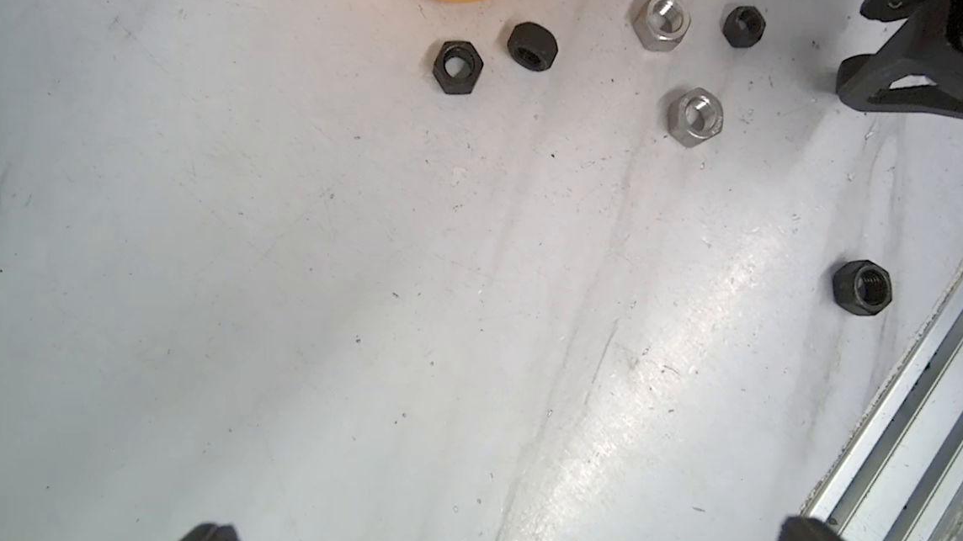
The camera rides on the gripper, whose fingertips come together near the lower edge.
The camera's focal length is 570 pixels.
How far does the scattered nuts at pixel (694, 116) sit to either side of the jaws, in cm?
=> Roughly 10.6cm right for the scattered nuts at pixel (694, 116).
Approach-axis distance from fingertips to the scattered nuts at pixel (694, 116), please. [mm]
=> 217mm more.
